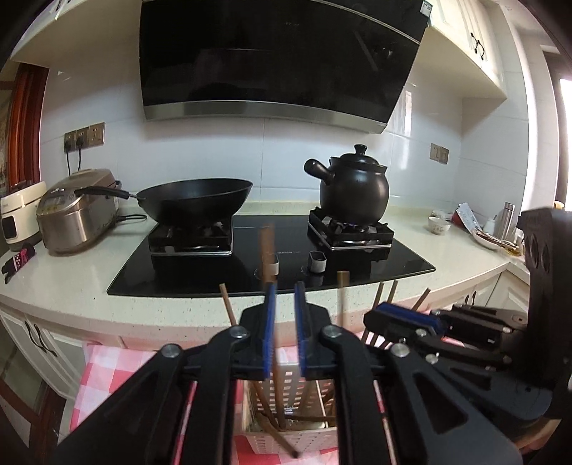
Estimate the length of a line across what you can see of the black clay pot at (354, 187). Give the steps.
Actual size: about 20.4 cm
Edges: (341, 155), (363, 225)
Size in the image = sqrt((363 - 341)^2 + (225 - 155)^2) = 73 px
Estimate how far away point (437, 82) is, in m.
0.79
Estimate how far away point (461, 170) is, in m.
1.01
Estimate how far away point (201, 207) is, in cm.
43.8
